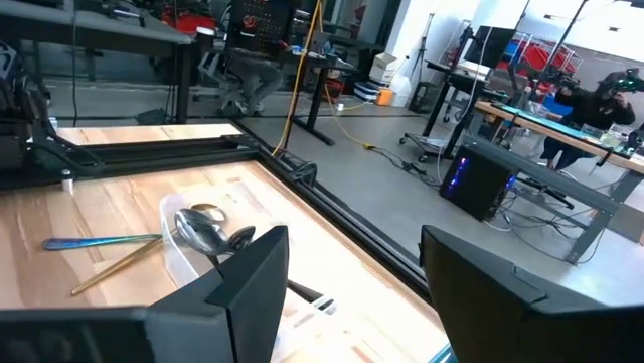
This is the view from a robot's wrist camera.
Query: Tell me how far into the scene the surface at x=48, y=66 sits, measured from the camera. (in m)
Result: The surface at x=48, y=66 sits about 2.68 m away.
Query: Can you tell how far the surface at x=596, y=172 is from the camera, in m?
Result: I'd estimate 2.97 m.
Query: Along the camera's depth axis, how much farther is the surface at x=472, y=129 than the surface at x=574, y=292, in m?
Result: It's 3.22 m farther away.
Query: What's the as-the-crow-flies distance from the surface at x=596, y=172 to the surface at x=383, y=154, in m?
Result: 1.96 m
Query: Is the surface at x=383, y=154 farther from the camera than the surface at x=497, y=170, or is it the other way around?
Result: I think the surface at x=383, y=154.
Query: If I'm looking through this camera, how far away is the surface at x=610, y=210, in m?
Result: Maybe 2.47 m.
